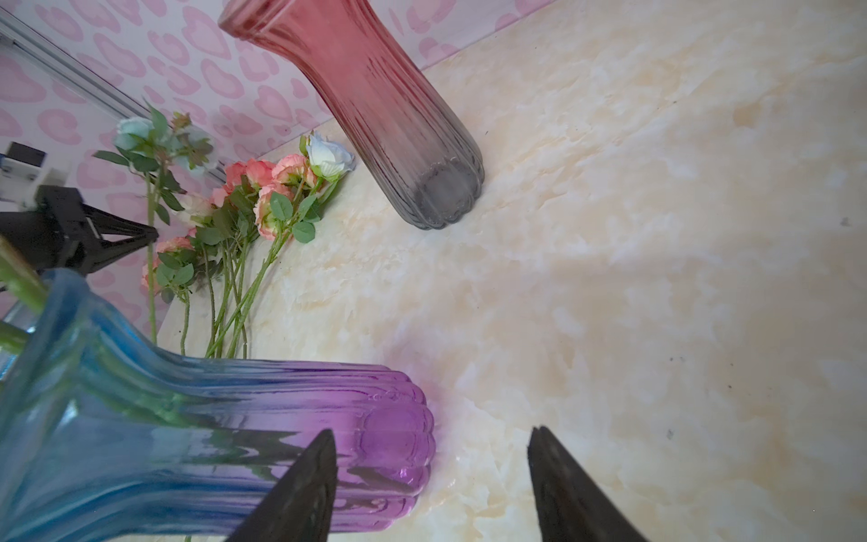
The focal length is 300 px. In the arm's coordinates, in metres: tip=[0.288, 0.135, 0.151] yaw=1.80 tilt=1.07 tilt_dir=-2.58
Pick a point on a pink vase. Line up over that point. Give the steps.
Pink vase: pixel (417, 147)
Going straight down, the gripper lands at: (538, 448)
Error right in the image ≈ -0.040 m
Error up in the image ≈ 0.201 m
Image right, in the arm's axes = (cos(yaw), sin(yaw)) = (cos(1.80), sin(1.80)) = (-0.227, 0.974)
Image up, in the arm's axes = (-sin(yaw), cos(yaw)) = (-0.974, -0.227)
Move = error right · image right + error up · image up = -0.040 · (-0.227, 0.974) + 0.201 · (-0.974, -0.227) = (-0.187, -0.085) m
New position = tip + move = (0.288, 0.135) + (-0.187, -0.085) = (0.101, 0.050) m
Length of the move = √((-0.187)² + (-0.085)²) = 0.205 m
Lined up before the move (within 0.02 m)? 0.205 ≥ 0.02, so no
